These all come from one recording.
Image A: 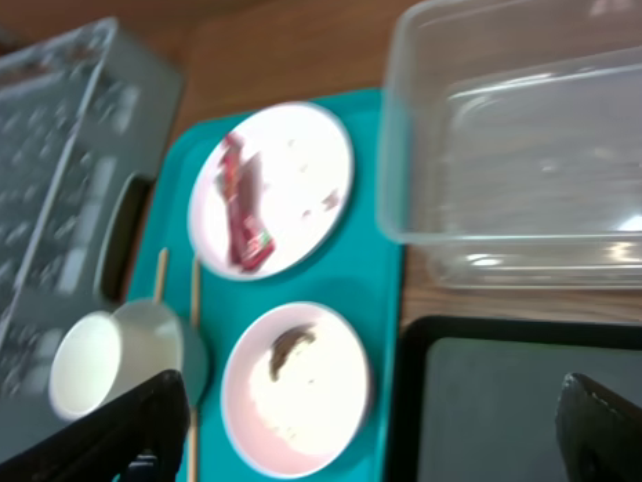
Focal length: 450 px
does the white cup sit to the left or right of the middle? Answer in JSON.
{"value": "left"}
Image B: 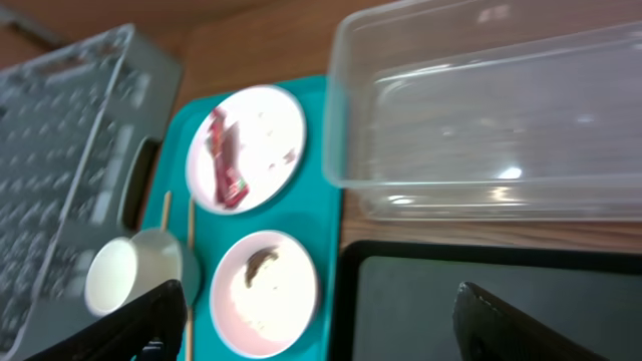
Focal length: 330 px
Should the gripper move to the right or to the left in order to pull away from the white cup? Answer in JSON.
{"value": "right"}
